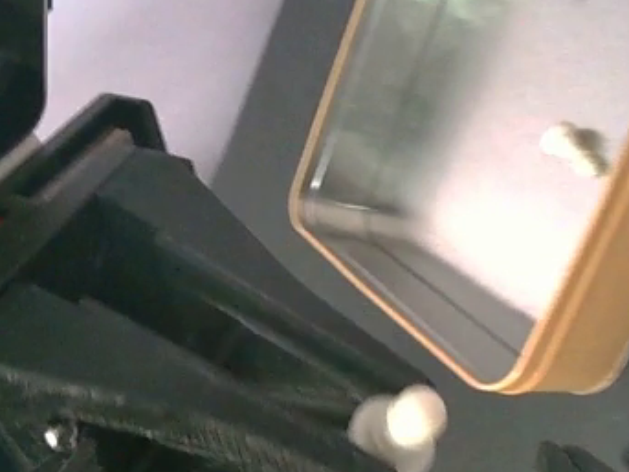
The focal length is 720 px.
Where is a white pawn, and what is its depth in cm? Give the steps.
Pixel: (397, 428)
Opposite edges: (378, 458), (433, 389)
Apparent size = sqrt((433 - 378)^2 + (458 - 389)^2) = 88 px
True size ≈ 1.5 cm
Distance = focal length * true size / apparent size = 720 * 1.5 / 88 = 12.3 cm
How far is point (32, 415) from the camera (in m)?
0.129
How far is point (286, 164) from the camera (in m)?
0.520
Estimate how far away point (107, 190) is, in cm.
15.0
